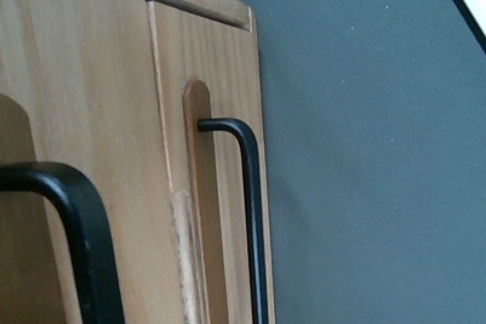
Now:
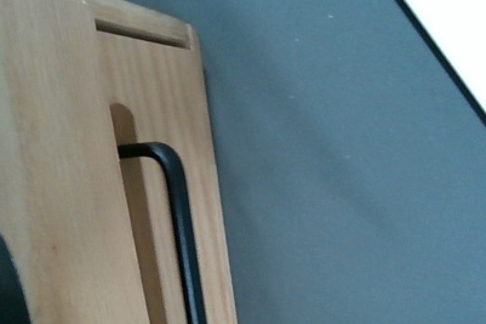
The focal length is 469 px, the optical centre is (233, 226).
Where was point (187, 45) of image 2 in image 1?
[247, 27]
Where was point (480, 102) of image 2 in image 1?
out of view
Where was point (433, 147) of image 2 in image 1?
[474, 136]
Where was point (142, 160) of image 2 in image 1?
[215, 134]
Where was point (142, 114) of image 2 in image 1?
[215, 91]
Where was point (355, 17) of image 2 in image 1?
[410, 9]
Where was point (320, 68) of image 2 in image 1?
[373, 56]
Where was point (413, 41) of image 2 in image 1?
[464, 36]
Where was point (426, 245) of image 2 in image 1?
[459, 227]
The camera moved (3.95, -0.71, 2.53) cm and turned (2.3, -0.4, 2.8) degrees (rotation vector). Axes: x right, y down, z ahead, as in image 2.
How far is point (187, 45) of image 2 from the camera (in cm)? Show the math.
In image 1: (247, 27)
Lens distortion: small
Without the rotation = (247, 27) rotated by (-2.3, 0.4, -2.8) degrees = (241, 48)
Parallax in x = 241 - 187 = 54 px
Pixels from centre = 241 - 233 = 8 px
Depth = (focal length * move right - pixels from centre * move ahead) / parallax = (469 * 3.95 - 8 * 2.53) / 54 = (1852.55 - 20.24) / 54 = 1832.31 / 54 = 33.9 cm
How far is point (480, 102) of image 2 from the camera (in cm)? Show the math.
In image 1: out of view, so can't triangulate
Estimated depth: about 29.4 cm
